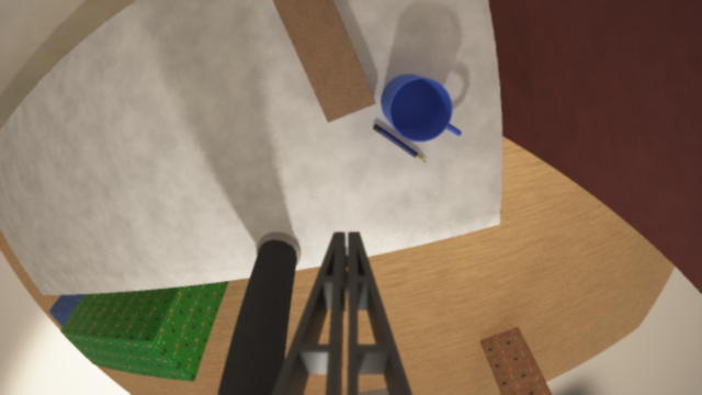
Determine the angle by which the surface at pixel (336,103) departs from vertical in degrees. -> 90
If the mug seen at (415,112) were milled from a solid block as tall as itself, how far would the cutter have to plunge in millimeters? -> 73
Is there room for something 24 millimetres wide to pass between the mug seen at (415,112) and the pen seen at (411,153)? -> no
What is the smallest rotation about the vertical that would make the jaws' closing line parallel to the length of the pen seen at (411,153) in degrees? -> 36
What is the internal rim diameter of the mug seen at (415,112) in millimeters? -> 88
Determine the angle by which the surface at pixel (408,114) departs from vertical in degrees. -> 90
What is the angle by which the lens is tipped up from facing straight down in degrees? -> 28
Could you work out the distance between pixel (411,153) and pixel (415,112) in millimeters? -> 69
